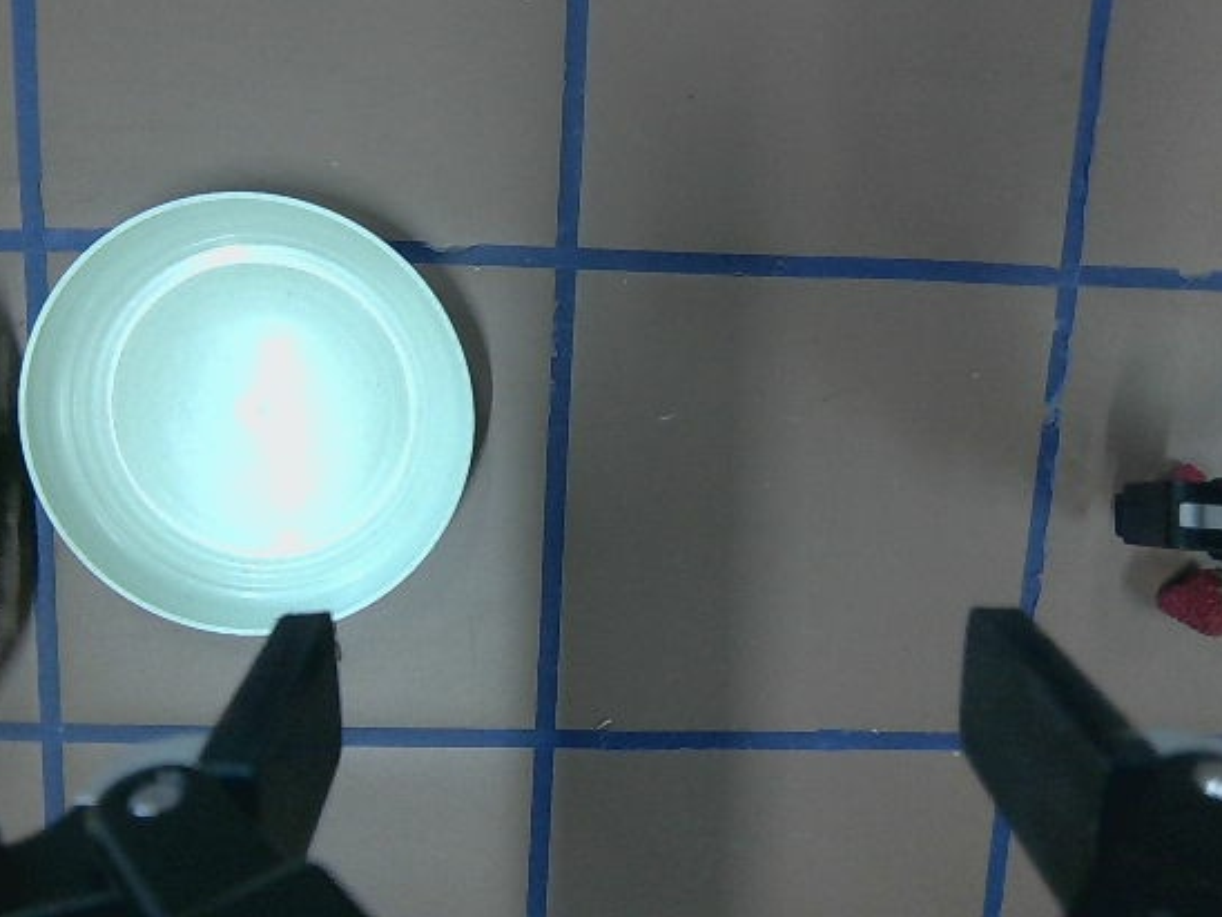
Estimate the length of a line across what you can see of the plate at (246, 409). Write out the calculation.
Real span ≈ 19.4 cm
Edges: (25, 457), (467, 366)
Span in pixels = √((467 − 25)² + (457 − 366)²) = 451 px
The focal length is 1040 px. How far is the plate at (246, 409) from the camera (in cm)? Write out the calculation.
Distance = focal length × real span ÷ span in pixels = 1040 × 19.4 ÷ 451 = 44.7 cm
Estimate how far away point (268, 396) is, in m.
0.472
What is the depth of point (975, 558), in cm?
51.1
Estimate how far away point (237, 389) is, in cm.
47.1
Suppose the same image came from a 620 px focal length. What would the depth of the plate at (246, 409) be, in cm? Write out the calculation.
Distance = focal length × real span ÷ span in pixels = 620 × 19.4 ÷ 451 = 26.7 cm
